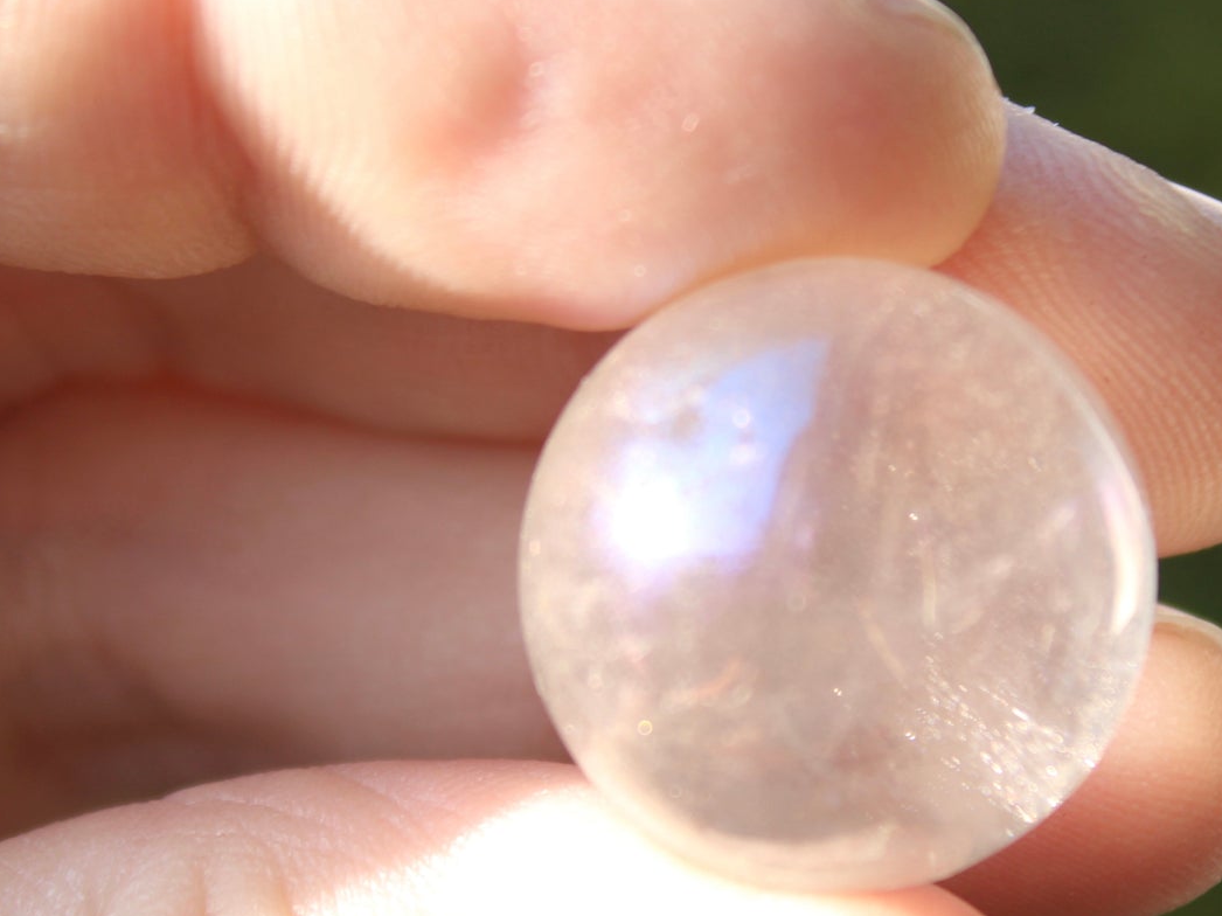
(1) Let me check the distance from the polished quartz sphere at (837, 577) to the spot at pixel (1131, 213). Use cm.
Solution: 3.0 centimeters
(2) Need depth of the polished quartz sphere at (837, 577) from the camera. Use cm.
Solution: 8.9 centimeters
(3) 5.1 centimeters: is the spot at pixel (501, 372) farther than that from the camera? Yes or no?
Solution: yes
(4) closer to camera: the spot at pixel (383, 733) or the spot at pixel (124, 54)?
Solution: the spot at pixel (124, 54)
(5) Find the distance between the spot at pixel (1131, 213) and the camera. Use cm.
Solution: 11.3 centimeters
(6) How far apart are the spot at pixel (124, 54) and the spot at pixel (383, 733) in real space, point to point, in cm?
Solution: 3.3 centimeters
